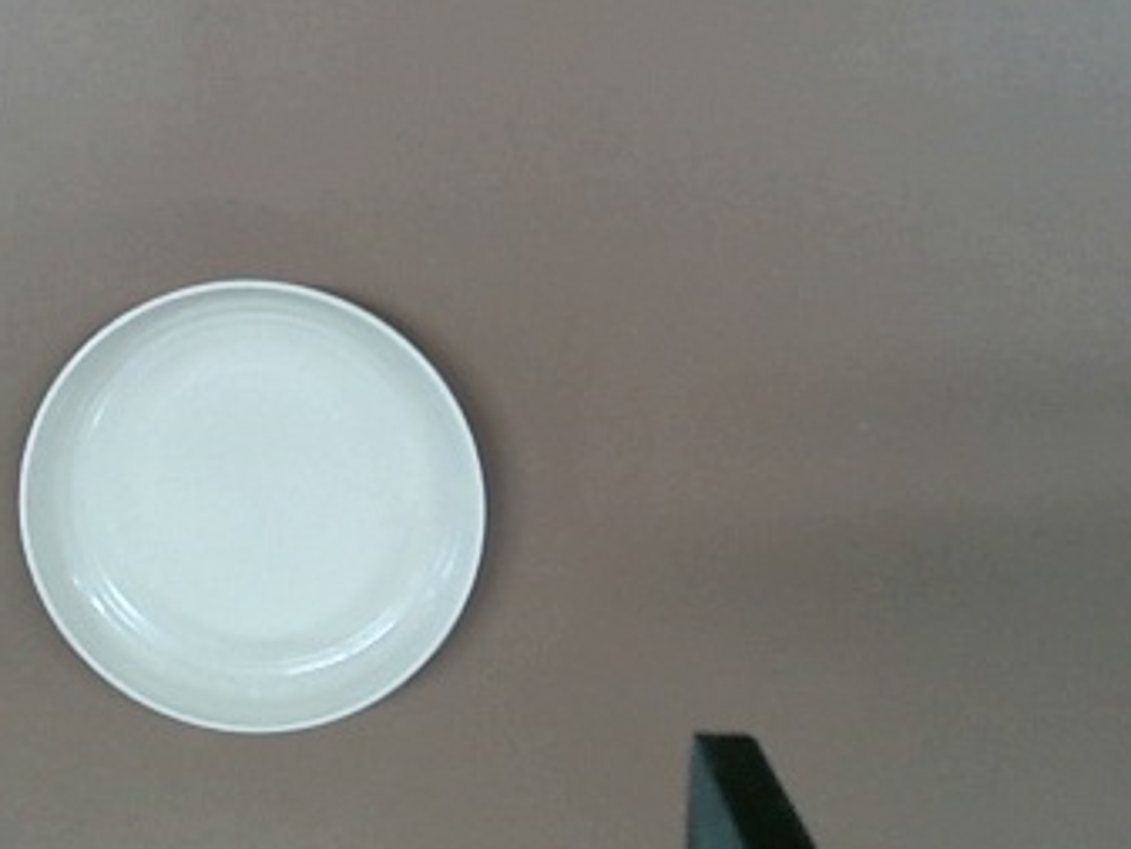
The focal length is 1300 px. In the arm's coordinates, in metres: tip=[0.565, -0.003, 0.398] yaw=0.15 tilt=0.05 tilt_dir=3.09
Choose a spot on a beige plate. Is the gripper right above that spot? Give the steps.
Beige plate: pixel (253, 505)
Going straight down, the gripper lands at: (419, 331)
Offset right in the picture ≈ -0.073 m
Offset up in the picture ≈ -0.076 m
Picture right, in the arm's axes = (cos(yaw), sin(yaw)) = (cos(0.15), sin(0.15)) = (0.989, 0.149)
Picture up, in the arm's axes = (-sin(yaw), cos(yaw)) = (-0.149, 0.989)
Move = offset right × picture right + offset up × picture up = -0.073 × (0.989, 0.149) + (-0.076) × (-0.149, 0.989) = (-0.061, -0.086) m
New position = tip + move = (0.565, -0.003) + (-0.061, -0.086) = (0.504, -0.089) m
Distance to move = √((-0.061)² + (-0.086)²) = 0.105 m
Lined up (within 0.02 m)? 0.105 ≥ 0.02, so no
